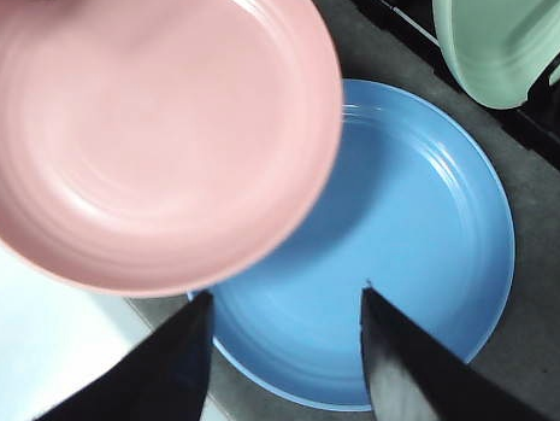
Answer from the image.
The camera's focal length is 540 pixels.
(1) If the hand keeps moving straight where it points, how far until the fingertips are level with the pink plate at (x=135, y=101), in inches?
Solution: 6.7 in
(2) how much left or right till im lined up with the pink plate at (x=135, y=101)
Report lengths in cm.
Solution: 7.7 cm left
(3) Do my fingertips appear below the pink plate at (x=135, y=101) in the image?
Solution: yes
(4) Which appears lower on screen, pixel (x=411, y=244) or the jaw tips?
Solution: the jaw tips
